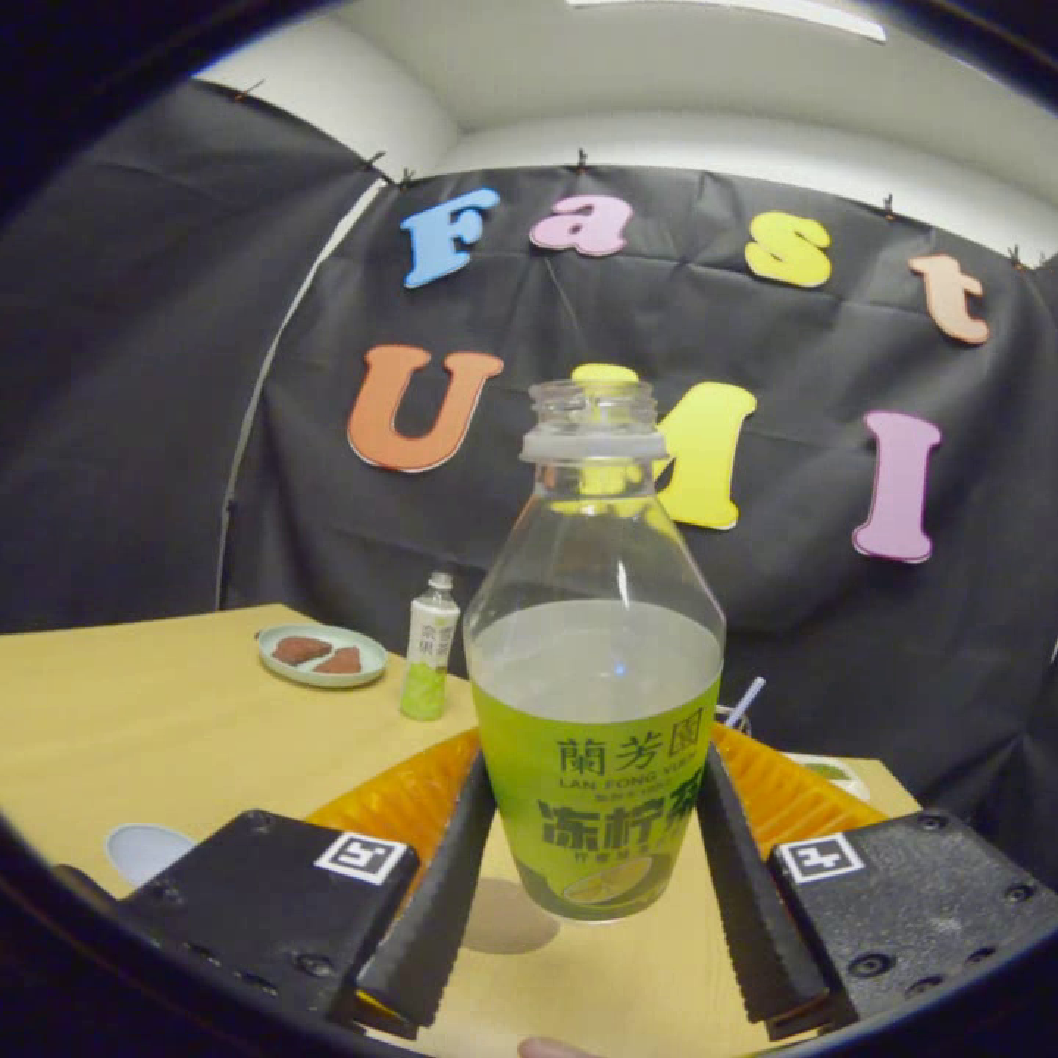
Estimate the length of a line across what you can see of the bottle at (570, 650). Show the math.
Physical size ≈ 5.9 cm
Edges: (466, 650), (722, 650)
Size in pixels = 722 - 466 = 256 px
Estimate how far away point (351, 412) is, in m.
0.859
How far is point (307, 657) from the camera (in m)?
0.597
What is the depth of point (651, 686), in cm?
9.3
